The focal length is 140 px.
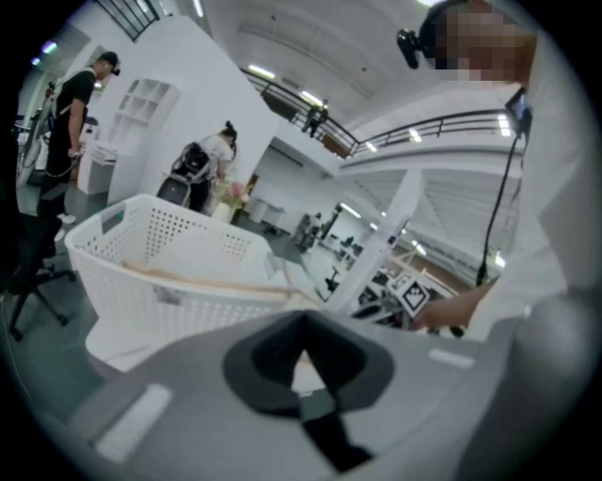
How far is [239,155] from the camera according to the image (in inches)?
68.61

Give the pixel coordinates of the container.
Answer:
(140,210)

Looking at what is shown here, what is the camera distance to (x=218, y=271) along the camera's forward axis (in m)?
0.393

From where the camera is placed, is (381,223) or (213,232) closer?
(213,232)

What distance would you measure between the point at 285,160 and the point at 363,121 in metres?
2.867

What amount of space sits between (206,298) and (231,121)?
2380 mm

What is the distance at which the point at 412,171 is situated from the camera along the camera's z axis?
1.511 meters

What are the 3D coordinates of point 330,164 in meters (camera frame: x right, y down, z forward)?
(0.748, -2.027, 3.452)

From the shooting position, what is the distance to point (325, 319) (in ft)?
0.291

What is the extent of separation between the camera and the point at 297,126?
3131 millimetres

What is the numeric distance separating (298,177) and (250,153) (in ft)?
8.617

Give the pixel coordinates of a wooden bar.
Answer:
(207, 284)

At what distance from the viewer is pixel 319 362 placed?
7.9 cm

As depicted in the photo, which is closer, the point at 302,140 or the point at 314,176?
the point at 302,140

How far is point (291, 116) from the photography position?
2967 millimetres

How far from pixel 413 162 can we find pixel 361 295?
2321 millimetres

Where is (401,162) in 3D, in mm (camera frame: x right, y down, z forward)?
(1497, -1188, 1732)

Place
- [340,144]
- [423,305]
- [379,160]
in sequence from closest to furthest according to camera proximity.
[423,305] → [379,160] → [340,144]

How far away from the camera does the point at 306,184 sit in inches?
172.71
